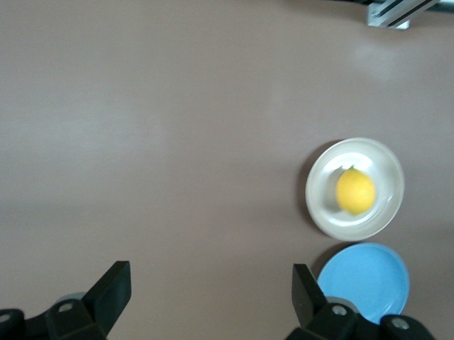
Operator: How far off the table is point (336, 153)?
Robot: 1.6 cm
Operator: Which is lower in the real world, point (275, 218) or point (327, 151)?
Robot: point (275, 218)
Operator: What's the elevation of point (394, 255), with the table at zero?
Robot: 2.0 cm
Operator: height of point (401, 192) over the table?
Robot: 1.5 cm
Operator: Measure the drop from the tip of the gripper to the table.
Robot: 36.1 cm
